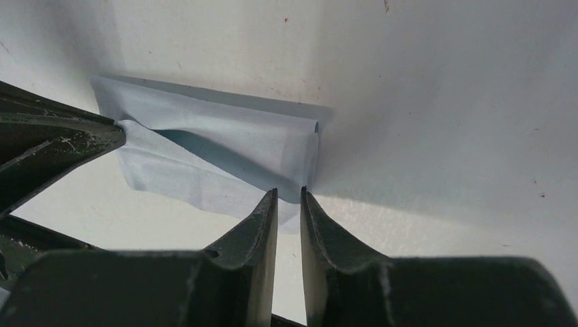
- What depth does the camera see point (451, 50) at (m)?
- Approximately 0.107m.
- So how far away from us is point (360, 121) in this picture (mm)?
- About 131mm from the camera.
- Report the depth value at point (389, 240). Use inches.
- Roughly 6.1in from the viewpoint.
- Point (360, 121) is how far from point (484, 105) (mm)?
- Around 47mm, point to point.
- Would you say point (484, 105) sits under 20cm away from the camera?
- Yes.
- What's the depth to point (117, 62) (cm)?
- Estimated at 16.1cm.
